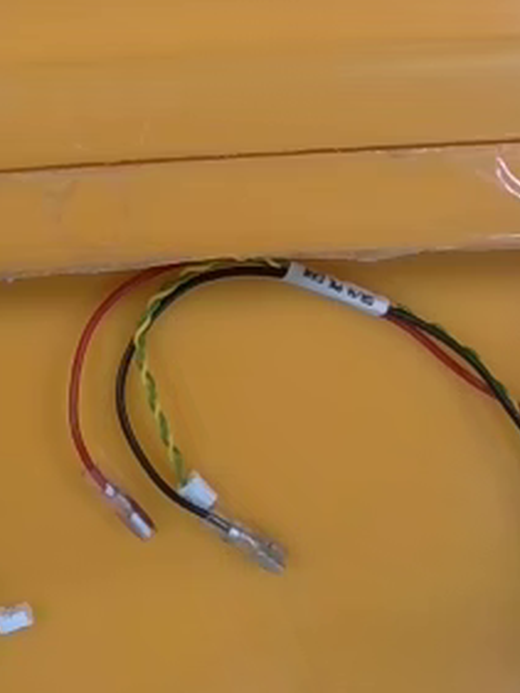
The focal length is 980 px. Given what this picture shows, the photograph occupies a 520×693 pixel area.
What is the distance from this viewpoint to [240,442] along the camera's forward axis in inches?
8.99

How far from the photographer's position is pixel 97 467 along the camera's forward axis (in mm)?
224

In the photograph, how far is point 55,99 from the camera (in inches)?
5.82

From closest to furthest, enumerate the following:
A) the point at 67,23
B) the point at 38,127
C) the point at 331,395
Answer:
the point at 38,127 < the point at 67,23 < the point at 331,395

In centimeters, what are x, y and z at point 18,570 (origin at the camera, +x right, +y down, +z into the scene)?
(-5.8, 5.4, 22.6)

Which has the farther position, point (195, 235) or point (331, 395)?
point (331, 395)

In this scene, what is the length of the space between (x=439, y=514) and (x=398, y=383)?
0.034 m

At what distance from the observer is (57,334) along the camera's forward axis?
218 millimetres

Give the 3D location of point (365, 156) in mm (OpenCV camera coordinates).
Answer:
(16, -29, 157)

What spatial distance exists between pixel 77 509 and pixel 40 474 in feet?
0.040

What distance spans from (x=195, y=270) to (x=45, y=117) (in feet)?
0.247

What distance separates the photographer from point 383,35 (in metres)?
0.217

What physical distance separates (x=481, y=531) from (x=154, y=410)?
0.279 ft

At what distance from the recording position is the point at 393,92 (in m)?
0.156

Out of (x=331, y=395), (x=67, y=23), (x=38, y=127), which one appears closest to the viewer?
(x=38, y=127)

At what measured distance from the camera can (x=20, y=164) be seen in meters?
0.149

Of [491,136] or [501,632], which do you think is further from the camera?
[501,632]

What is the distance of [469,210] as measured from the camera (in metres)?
0.161

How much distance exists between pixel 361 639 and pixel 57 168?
0.147 meters

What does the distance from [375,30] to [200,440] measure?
9.6cm

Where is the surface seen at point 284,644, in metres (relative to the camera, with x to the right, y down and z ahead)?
(0.006, 0.074, 0.239)

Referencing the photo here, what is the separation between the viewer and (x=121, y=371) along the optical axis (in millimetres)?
221

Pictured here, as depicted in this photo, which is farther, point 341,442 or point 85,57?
point 341,442
